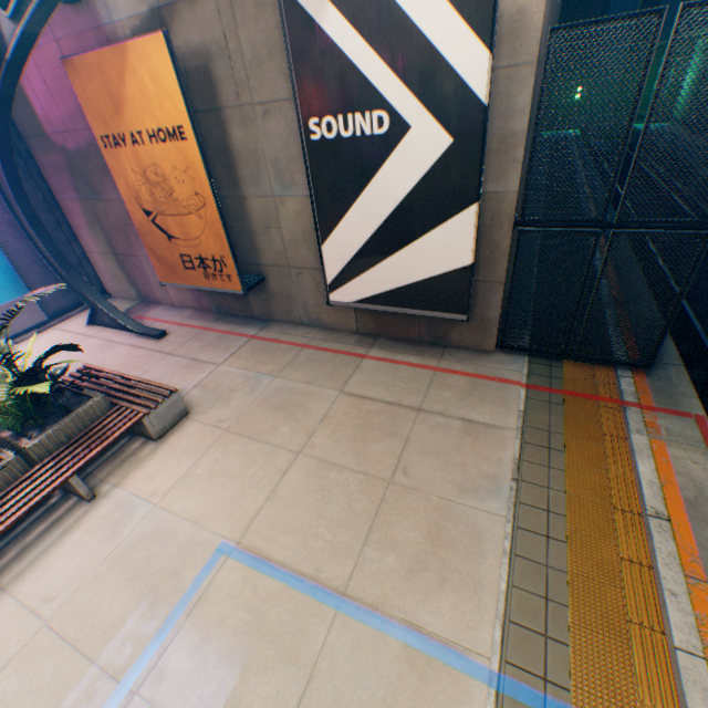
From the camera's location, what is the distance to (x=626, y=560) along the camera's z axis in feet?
12.7

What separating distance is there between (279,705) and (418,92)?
22.2 feet

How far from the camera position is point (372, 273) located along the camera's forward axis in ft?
20.4

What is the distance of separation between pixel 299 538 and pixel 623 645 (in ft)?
11.2

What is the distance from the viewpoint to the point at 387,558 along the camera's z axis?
412 centimetres

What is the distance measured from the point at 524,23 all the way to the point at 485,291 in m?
3.60

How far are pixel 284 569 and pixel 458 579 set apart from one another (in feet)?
6.47

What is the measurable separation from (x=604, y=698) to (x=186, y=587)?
422 centimetres

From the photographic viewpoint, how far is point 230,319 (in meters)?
9.52

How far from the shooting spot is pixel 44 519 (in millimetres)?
5043

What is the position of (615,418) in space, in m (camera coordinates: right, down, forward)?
(4.03, 1.00, 5.45)

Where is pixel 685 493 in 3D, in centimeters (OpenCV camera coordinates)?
(413, 174, 441)

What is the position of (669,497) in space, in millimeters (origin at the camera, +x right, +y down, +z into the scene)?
(3924, 1780, 4398)

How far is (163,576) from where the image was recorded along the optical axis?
166 inches

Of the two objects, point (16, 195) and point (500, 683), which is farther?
point (16, 195)

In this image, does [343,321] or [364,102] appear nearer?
[364,102]

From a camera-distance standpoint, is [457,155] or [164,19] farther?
[164,19]

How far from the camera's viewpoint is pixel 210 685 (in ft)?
11.0

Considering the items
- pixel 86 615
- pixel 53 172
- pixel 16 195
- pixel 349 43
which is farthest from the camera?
pixel 53 172

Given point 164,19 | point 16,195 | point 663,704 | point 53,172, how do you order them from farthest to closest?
point 53,172
point 16,195
point 164,19
point 663,704

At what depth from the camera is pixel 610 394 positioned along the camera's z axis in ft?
19.2

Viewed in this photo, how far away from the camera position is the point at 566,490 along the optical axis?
4590 millimetres

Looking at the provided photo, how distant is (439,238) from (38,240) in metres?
9.85
